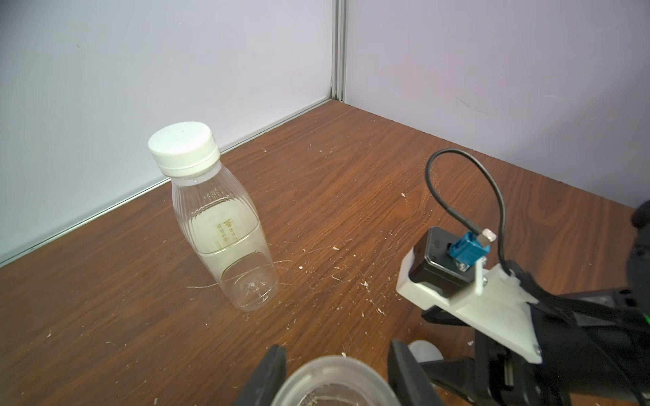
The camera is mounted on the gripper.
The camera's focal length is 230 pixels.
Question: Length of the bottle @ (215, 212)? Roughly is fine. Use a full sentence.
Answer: End to end, the bottle @ (215, 212) spans about 8 inches.

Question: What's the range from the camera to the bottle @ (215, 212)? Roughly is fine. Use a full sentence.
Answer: Looking through the camera, the bottle @ (215, 212) is about 7 inches away.

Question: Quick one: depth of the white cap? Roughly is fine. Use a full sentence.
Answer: The camera sees the white cap at a depth of 6 inches.

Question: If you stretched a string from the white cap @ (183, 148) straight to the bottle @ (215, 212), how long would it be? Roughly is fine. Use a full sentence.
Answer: The white cap @ (183, 148) and the bottle @ (215, 212) sit about 2 inches from each other.

